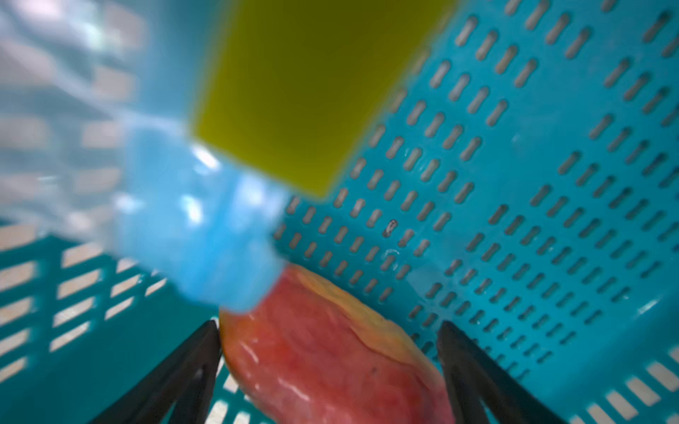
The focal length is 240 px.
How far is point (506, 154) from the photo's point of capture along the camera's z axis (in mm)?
97

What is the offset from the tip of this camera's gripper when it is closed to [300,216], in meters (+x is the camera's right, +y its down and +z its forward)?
(-0.016, -0.045, 0.019)

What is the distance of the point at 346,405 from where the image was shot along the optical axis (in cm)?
7.8

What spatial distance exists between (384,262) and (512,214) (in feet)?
0.193

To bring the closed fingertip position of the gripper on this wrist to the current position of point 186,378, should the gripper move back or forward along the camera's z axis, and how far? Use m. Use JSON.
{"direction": "back", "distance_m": 0.023}

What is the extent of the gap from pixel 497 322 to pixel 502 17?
12.6 centimetres

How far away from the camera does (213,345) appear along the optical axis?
0.287ft

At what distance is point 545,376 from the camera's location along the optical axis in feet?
0.408

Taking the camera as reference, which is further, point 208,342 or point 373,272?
point 373,272

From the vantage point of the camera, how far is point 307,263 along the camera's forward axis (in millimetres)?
122

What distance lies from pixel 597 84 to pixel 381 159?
8.1 cm

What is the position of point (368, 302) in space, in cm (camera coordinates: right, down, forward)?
(1.9, 4.9, 12.5)

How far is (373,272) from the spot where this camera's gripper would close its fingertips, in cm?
3.7

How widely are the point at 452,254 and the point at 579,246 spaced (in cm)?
5.3

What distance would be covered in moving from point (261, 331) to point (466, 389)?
2.85 inches

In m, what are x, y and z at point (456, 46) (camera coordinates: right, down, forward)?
(0.046, -0.054, 0.087)

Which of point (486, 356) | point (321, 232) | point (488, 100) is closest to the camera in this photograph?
point (486, 356)

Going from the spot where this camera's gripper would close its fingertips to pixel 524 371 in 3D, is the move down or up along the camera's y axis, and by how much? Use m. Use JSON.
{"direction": "down", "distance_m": 0.033}

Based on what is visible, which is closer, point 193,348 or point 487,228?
point 193,348

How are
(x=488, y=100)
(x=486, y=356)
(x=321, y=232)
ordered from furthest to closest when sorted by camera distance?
(x=321, y=232) > (x=488, y=100) > (x=486, y=356)

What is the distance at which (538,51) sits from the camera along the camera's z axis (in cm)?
8.5

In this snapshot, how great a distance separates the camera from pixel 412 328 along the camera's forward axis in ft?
0.415

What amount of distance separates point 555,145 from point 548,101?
16mm

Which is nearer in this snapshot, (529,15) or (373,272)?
(529,15)

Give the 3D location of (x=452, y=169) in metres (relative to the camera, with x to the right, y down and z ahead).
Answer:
(0.051, -0.013, 0.100)

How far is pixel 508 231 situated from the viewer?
0.106 meters

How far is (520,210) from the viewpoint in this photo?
103mm
